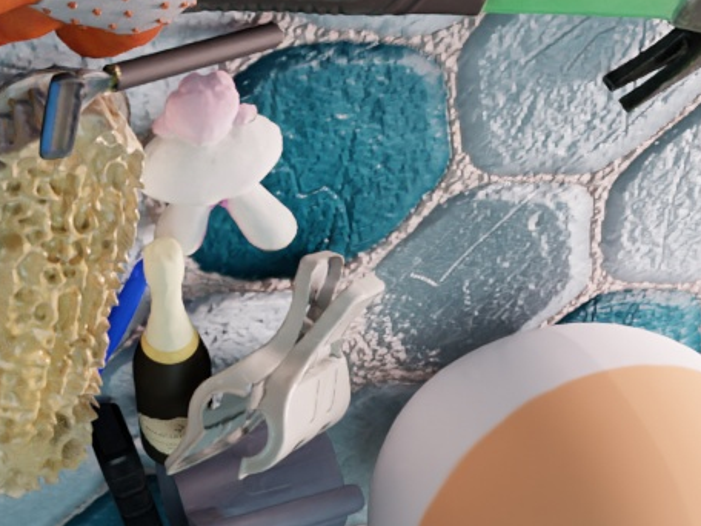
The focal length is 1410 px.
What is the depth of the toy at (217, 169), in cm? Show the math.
Opposite edges: (192, 73), (191, 255)
Real size ≈ 9.1 cm
Size in the image = √((192 - 191)² + (255 - 73)²) = 182 px
Distance = focal length × real size / size in the image = 1410 × 9.1 / 182 = 70.5 cm
